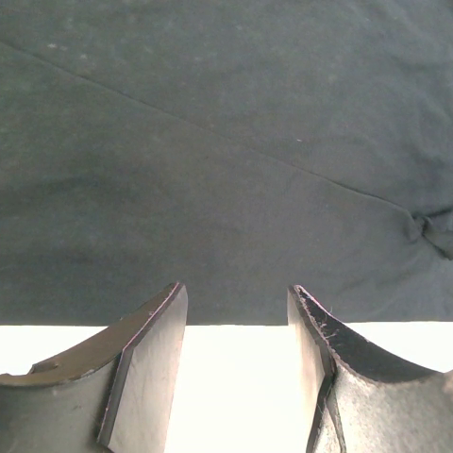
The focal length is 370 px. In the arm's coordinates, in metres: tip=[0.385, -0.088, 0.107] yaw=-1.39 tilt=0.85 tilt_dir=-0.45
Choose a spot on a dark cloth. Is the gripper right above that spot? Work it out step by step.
Dark cloth: pixel (241, 150)
Spot straight below the gripper: (152, 244)
Gap right in the image ~ 0.065 m
Gap up in the image ~ 0.058 m
Image right, in the arm's axes = (cos(yaw), sin(yaw)) = (cos(-1.39), sin(-1.39)) = (0.180, -0.984)
Image up, in the arm's axes = (-sin(yaw), cos(yaw)) = (0.984, 0.180)
Move = gap right * image right + gap up * image up = 0.065 * (0.180, -0.984) + 0.058 * (0.984, 0.180) = (0.069, -0.054) m
Goal = tip + move = (0.385, -0.088) + (0.069, -0.054) = (0.454, -0.142) m
Length of the move = sqrt(0.069**2 + (-0.054)**2) = 0.088 m
Lined up (within 0.02 m)? 0.088 >= 0.02, so no
